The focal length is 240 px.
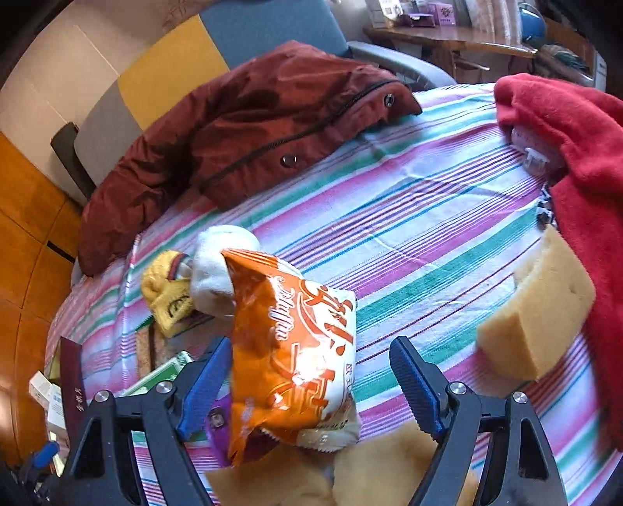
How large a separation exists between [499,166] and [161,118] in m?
0.406

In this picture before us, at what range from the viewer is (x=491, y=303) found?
0.409 feet

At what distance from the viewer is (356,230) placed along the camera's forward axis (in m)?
0.184

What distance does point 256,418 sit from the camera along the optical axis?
8.1 centimetres

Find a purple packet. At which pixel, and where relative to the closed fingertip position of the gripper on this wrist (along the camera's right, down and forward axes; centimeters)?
(218, 428), offset (-5.9, 6.2, -0.9)

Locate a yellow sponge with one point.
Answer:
(541,311)

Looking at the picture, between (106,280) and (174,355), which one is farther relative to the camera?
(106,280)

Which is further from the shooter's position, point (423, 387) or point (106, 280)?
point (106, 280)

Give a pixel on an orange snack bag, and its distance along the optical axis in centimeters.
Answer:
(296, 350), 9.5 centimeters

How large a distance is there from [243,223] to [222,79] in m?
0.201

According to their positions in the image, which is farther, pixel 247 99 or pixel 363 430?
pixel 247 99

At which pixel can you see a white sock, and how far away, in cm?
(212, 268), 15.7 cm

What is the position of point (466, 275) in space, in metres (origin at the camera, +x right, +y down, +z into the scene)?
(0.107, 0.002, 0.139)

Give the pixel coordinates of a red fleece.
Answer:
(576, 155)

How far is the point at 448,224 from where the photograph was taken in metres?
0.159

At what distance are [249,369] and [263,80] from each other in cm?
27.0

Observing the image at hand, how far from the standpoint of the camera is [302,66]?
193 millimetres

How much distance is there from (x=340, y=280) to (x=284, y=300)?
7.3cm

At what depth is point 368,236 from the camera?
0.584ft

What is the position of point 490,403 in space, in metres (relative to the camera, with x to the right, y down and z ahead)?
(0.067, 0.049, 0.060)

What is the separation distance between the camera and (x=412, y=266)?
0.511 feet

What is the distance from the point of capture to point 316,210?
0.675ft
